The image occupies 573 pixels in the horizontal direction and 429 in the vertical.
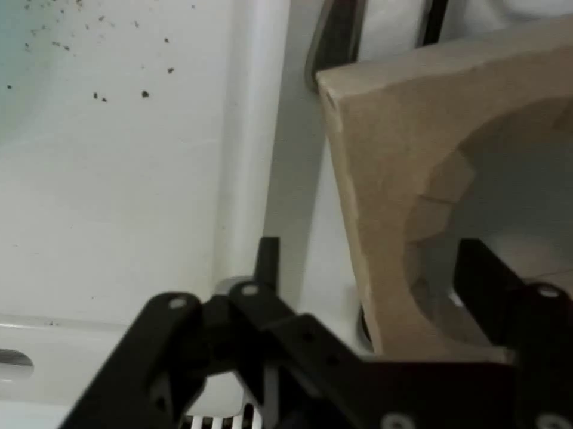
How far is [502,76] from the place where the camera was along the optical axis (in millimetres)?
110

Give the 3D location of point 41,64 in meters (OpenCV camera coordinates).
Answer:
(-0.093, -0.057, 0.166)

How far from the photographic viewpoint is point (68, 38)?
163 mm

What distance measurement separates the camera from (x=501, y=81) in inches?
4.33

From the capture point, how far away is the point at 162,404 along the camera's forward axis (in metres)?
0.090

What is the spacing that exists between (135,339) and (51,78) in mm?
120

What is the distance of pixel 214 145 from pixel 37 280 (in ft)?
0.345

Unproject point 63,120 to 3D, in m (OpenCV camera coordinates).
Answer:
(-0.089, -0.037, 0.174)

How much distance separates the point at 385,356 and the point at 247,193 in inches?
3.41

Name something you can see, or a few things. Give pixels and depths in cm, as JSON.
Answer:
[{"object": "box", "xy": [378, 143], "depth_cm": 11.5}]

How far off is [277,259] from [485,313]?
0.225 feet

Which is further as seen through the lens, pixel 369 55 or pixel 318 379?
pixel 369 55

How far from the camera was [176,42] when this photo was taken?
164 millimetres

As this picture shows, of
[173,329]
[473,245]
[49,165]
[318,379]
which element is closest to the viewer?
[318,379]

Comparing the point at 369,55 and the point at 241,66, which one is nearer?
the point at 241,66

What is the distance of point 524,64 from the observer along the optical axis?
0.109m

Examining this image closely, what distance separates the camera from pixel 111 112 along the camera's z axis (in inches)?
6.82

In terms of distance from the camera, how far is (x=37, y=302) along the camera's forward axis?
205 mm
